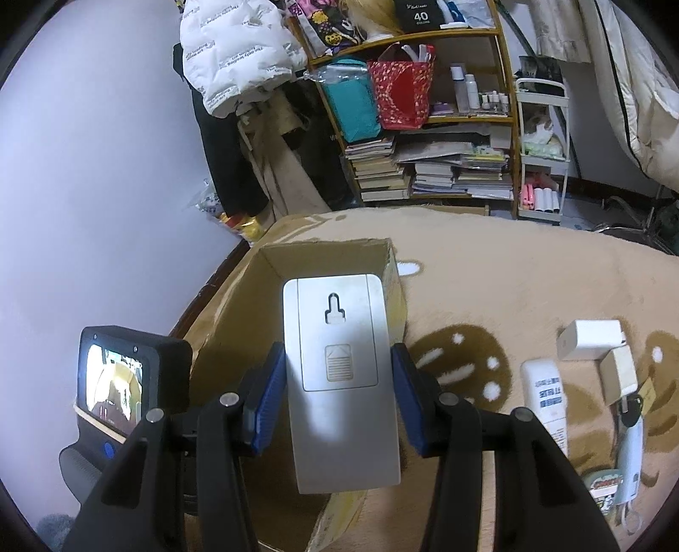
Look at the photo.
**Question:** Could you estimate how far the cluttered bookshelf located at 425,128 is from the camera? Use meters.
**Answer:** 0.808

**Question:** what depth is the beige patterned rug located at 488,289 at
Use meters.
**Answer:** 0.277

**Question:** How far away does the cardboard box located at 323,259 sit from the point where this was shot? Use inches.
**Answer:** 10.2

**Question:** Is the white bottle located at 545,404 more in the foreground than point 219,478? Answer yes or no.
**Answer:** No.

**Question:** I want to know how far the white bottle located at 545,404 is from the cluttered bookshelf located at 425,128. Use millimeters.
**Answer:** 945

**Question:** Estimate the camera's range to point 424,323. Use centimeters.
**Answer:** 27.8

